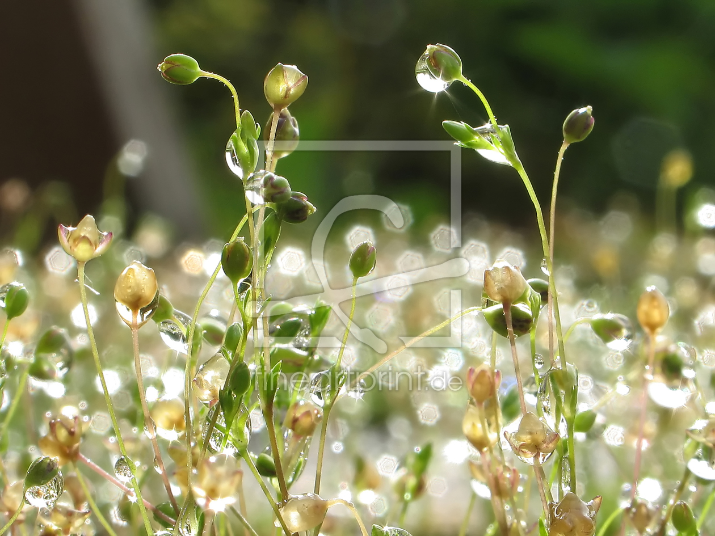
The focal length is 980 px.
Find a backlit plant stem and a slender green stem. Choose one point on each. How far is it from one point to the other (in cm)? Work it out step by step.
Backlit plant stem: at (552, 236), depth ≈ 5.5 cm
Slender green stem: at (189, 360), depth ≈ 5.1 cm
Difference in the image plane ≈ 2.1 cm
Depth difference = 5.5 - 5.1 = 0.4 cm
Distance = √(difference in the image plane² + depth difference²) = √(2.1² + 0.4²) = 2.1 cm
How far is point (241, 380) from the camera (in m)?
0.050
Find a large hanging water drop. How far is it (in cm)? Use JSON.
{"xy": [175, 332], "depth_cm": 5.8}
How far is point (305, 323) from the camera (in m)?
0.059
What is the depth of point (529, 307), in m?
0.052
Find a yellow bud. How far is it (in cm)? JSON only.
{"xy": [84, 239], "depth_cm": 5.3}
